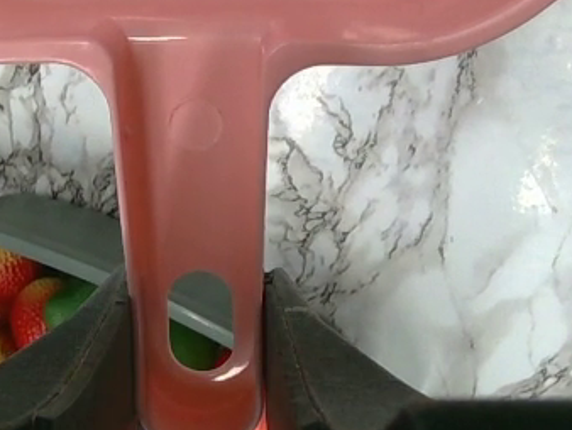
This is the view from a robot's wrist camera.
[INFO] closer to camera (the surface at <408, 71> vs the surface at <129, 249>): The surface at <129, 249>.
[INFO] the surface at <107, 154> distance from viewpoint: 31.0 cm.
[INFO] depth at the surface at <303, 165>: 28.9 cm.
[INFO] depth excess of the surface at <513, 352> over the surface at <134, 329>: 19.7 cm.
